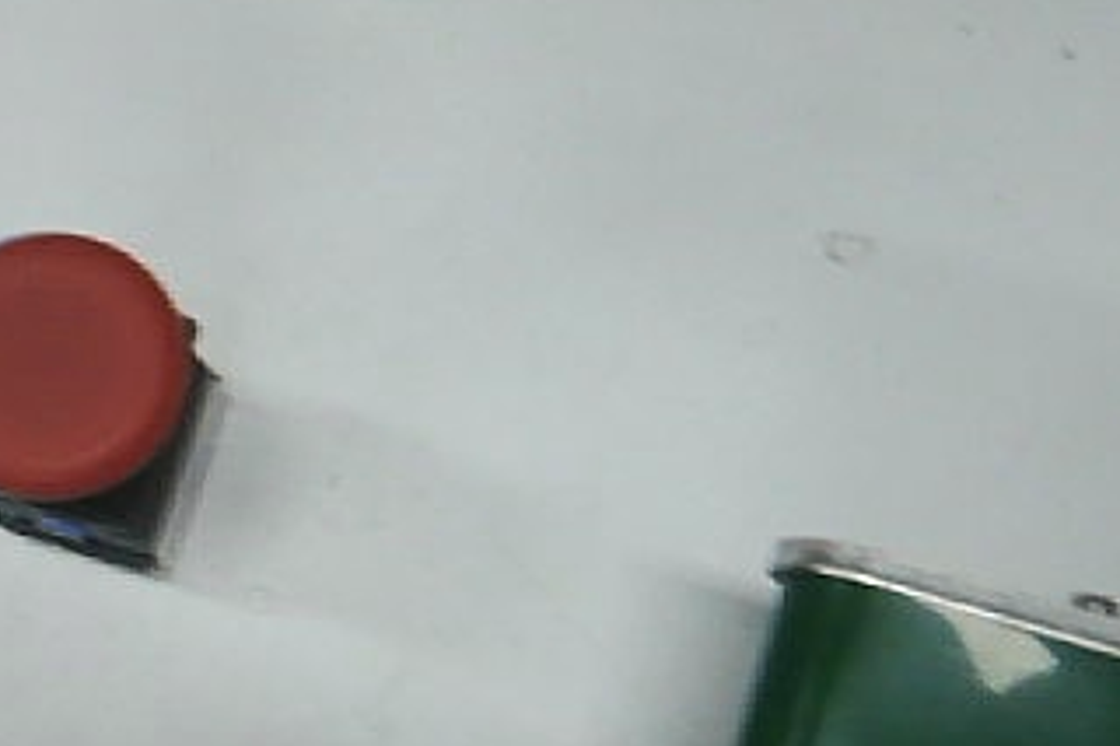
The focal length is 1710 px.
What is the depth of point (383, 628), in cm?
31.3
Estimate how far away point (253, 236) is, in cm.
32.0
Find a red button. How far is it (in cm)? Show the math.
Position in the image: (50, 351)
Opposite edges: (52, 236), (52, 499)
Span in the image = 499 - 236 = 263 px
Physical span ~ 3.7 cm
Distance from the camera = focal length * physical span / span in the image = 1710 * 3.7 / 263 = 24.1 cm
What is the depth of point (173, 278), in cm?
31.9
